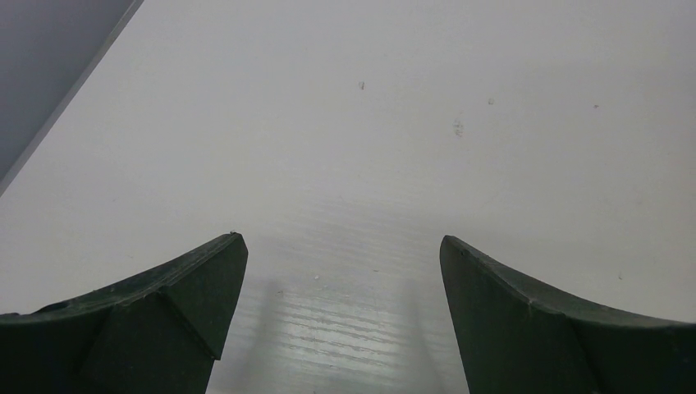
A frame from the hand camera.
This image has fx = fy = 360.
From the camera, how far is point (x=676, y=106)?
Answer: approx. 254 mm
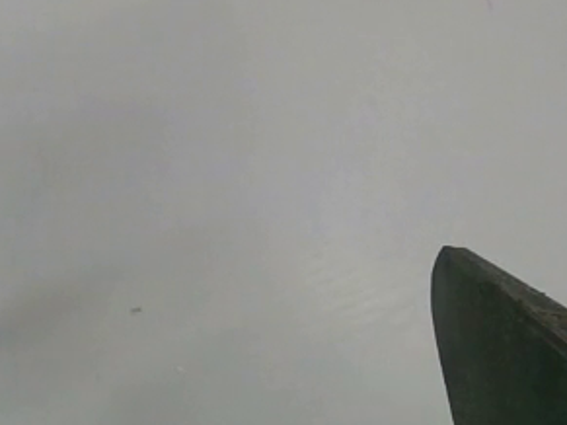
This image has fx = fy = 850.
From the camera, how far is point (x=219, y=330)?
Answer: approx. 336 mm
